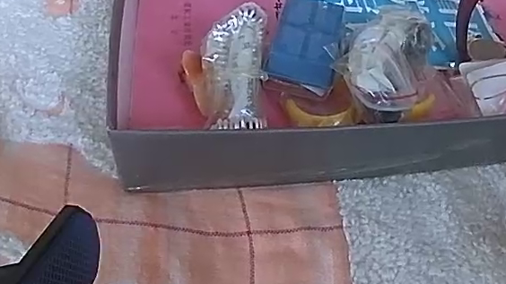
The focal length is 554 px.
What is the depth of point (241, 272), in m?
0.201
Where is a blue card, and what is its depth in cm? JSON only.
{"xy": [306, 52], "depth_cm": 24.3}
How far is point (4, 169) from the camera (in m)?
0.209
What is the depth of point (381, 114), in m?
0.233
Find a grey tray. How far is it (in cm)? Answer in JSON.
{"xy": [394, 151], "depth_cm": 23.3}
